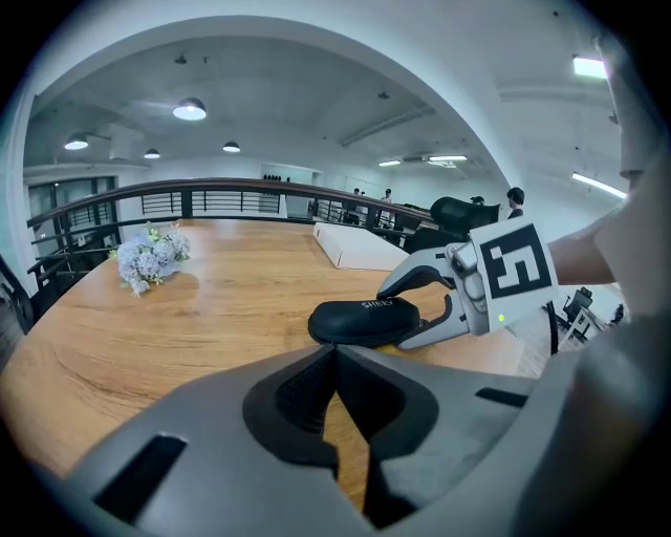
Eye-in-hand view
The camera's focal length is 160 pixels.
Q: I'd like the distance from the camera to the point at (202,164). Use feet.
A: 12.2
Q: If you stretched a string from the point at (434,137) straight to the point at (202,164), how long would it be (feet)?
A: 22.4
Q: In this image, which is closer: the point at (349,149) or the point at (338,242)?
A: point at (338,242)
